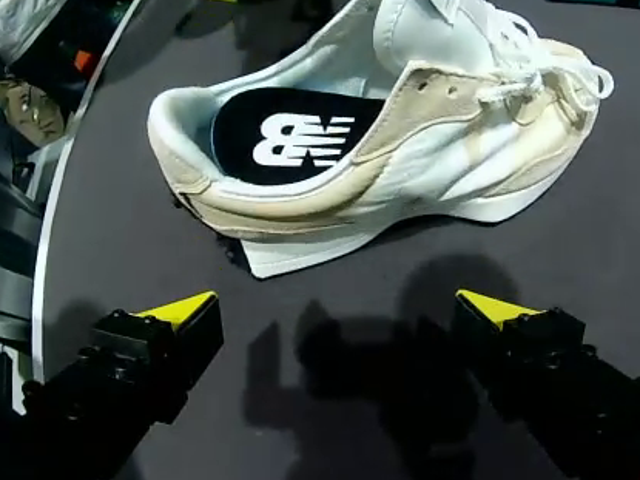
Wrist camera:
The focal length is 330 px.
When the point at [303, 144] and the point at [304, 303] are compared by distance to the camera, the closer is the point at [303, 144].
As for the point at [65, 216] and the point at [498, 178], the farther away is the point at [65, 216].
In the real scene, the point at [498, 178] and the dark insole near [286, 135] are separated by 112 millimeters, point to point.
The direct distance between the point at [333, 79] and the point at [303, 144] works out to 41 millimeters.
